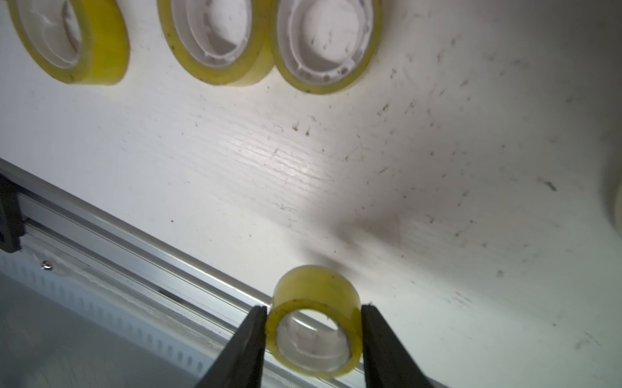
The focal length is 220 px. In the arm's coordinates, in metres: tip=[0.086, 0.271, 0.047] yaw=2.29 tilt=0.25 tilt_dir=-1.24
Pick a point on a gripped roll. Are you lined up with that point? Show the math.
Gripped roll: at (315, 285)
Where the gripper would land: (327, 255)
Error right in the image ≈ 0.002 m
Error up in the image ≈ 0.017 m (as if seen from straight overhead; perspective puts the point's pixel below the landing spot)
Image right, in the arm's axes = (cos(yaw), sin(yaw)) = (cos(2.29), sin(2.29)) = (-0.659, 0.752)
Image up, in the arm's axes = (-sin(yaw), cos(yaw)) = (-0.752, -0.659)
Move = error right × image right + error up × image up = 0.002 × (-0.659, 0.752) + 0.017 × (-0.752, -0.659) = (-0.014, -0.010) m
Goal = tip + move = (0.086, 0.271) + (-0.014, -0.010) = (0.072, 0.261) m
Length of the move = √((-0.014)² + (-0.010)²) = 0.017 m
Lined up (within 0.02 m)? 0.017 < 0.02, so yes
